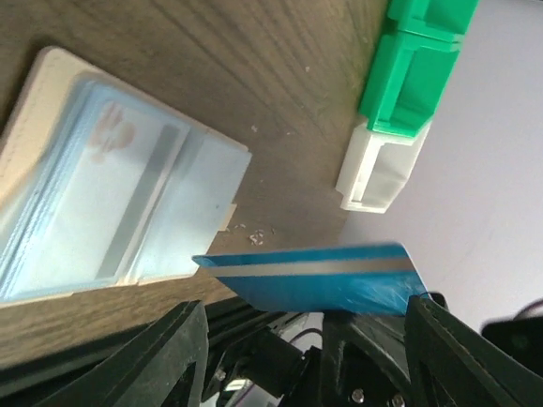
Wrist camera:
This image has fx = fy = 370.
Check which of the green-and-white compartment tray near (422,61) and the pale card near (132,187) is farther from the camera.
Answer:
I think the green-and-white compartment tray.
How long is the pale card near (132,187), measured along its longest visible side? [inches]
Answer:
About 3.6 in.
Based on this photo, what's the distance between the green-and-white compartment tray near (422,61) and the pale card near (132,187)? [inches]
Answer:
Somewhere around 20.0 in.
